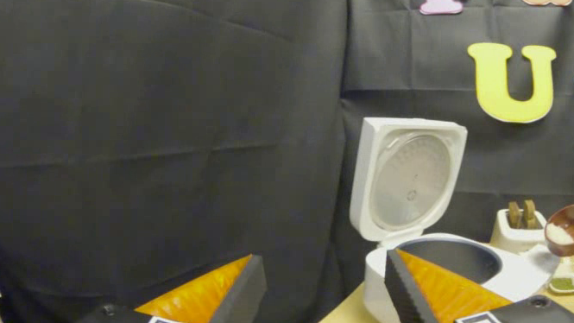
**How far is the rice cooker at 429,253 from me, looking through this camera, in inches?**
20.0 in.

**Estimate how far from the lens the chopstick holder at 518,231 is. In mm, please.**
453 mm.

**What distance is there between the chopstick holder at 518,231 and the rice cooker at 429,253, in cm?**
23.4 cm.

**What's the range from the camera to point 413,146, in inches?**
18.0 in.

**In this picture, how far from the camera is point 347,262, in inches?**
46.1 in.

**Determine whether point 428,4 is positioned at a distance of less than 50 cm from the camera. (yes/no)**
No.

